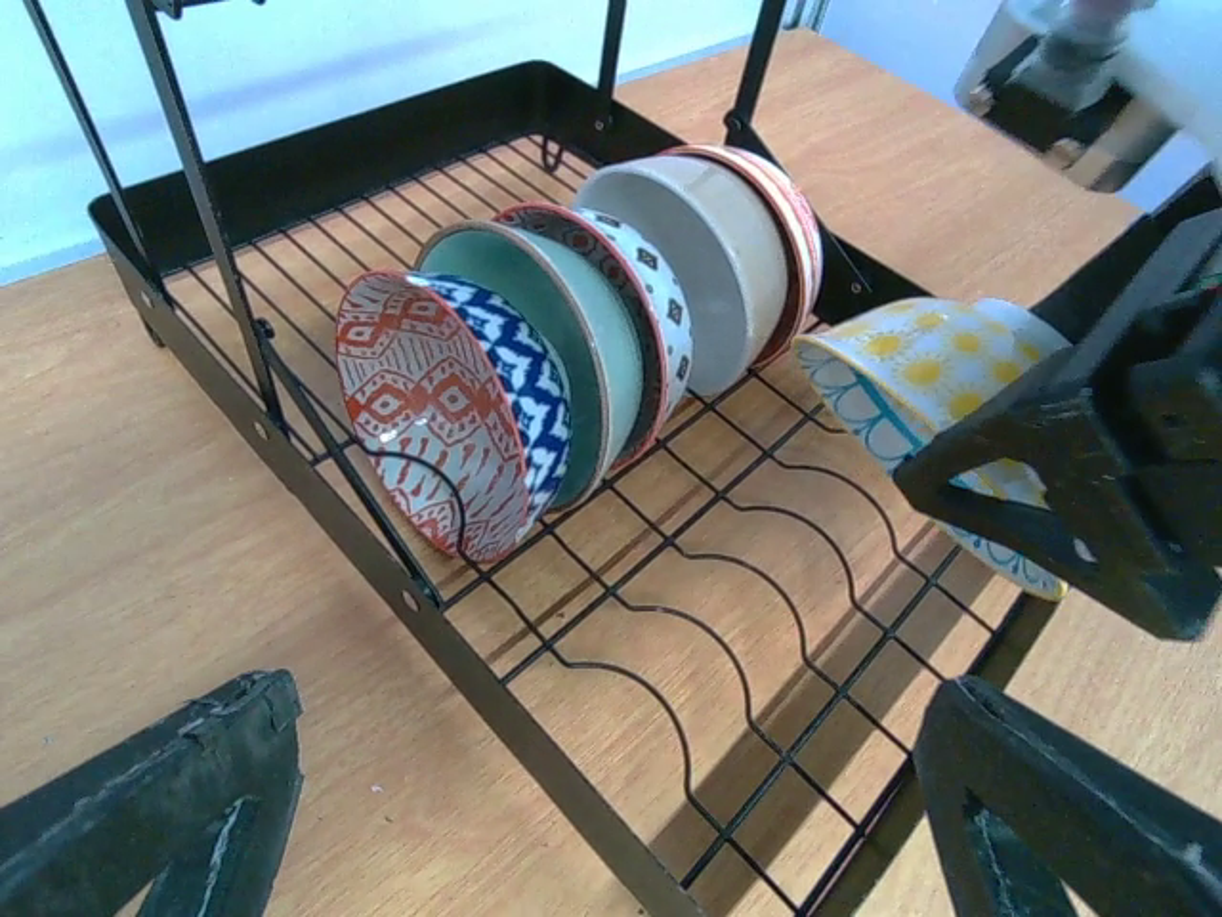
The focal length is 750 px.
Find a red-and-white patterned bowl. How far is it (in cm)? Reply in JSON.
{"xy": [426, 402], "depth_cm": 33.3}
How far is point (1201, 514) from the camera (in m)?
0.141
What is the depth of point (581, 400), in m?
0.273
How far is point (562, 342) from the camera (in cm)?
27.2
